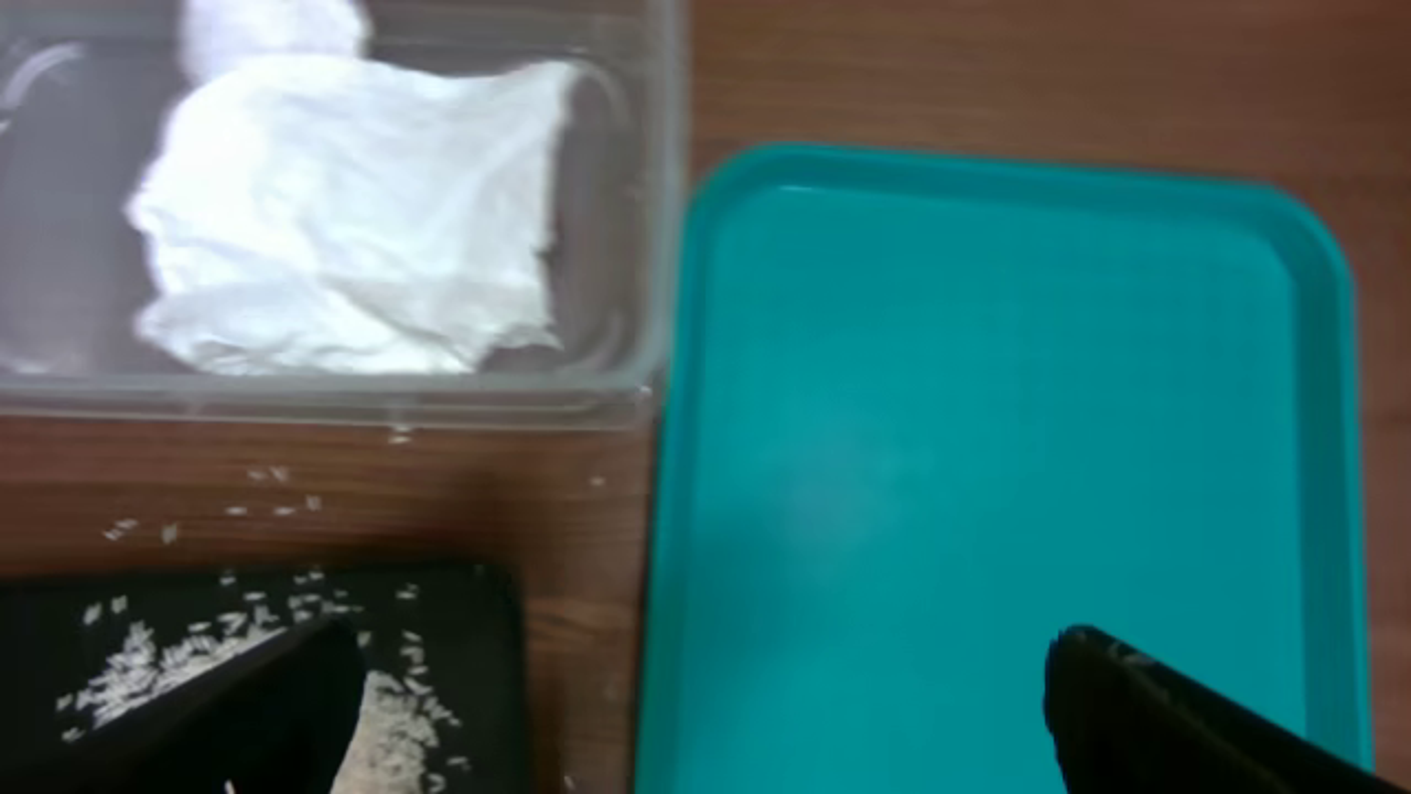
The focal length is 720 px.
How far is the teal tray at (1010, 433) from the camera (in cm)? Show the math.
Physical size ≈ 30.4 cm
Edge pixels: (662, 469), (1356, 469)
Size in the image = 1356 - 662 = 694 px
Depth = focal length * physical size / size in the image = 720 * 30.4 / 694 = 31.5 cm
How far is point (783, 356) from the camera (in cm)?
31.9
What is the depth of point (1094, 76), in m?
0.345
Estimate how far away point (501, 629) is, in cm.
30.0
